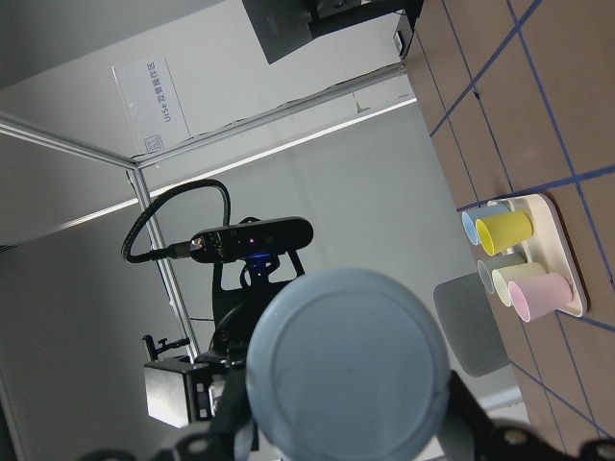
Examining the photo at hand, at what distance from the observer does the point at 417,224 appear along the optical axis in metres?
2.509

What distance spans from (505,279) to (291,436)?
0.832 m

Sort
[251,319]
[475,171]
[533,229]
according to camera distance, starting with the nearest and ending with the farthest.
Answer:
[251,319] → [533,229] → [475,171]

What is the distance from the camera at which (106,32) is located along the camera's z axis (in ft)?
8.635

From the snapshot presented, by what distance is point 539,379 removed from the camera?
43.78 inches

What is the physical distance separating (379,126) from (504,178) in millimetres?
1692

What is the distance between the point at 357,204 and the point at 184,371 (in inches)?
92.12

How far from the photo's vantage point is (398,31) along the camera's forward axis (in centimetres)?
129.8

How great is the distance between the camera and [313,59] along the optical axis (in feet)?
8.447

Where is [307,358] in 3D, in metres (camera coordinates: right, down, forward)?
(-0.001, 0.035, 0.121)

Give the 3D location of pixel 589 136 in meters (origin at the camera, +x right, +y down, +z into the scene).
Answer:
(0.361, -0.121, 0.574)

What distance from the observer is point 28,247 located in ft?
8.537

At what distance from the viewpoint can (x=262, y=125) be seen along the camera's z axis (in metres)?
1.391

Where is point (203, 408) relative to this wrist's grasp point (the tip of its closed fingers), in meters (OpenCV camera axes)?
(-0.063, 0.028, 0.055)

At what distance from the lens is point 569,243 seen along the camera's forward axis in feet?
2.376

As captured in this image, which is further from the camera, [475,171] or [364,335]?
[475,171]

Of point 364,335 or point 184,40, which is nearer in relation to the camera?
point 364,335

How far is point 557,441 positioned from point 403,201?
5.112ft

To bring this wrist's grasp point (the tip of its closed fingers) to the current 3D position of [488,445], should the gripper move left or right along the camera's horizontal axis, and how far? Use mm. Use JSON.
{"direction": "right", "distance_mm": 32}

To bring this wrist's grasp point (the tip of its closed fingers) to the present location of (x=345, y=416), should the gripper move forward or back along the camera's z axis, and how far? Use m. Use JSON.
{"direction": "back", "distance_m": 0.040}

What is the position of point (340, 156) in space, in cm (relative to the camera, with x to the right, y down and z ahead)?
(17.6, -42.3, 253.2)

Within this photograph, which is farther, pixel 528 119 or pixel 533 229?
pixel 533 229

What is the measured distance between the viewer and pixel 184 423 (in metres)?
0.215

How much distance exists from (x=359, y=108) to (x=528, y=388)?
5.732ft

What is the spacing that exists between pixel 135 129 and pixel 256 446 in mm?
2739

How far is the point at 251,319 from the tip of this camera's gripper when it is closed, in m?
0.128

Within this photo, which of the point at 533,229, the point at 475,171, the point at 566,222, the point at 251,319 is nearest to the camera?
the point at 251,319
